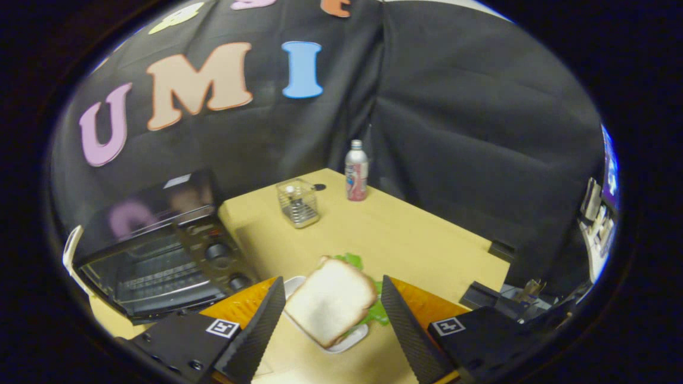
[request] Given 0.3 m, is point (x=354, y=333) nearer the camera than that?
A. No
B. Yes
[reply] B.
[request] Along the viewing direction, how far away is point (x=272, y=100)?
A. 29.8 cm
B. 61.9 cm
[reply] B.
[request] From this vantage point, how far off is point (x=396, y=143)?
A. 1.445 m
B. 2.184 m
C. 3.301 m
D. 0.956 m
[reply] D.
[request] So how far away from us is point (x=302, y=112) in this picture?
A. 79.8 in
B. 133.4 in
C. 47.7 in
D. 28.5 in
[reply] D.
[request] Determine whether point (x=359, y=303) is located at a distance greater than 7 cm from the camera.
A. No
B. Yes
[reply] B.
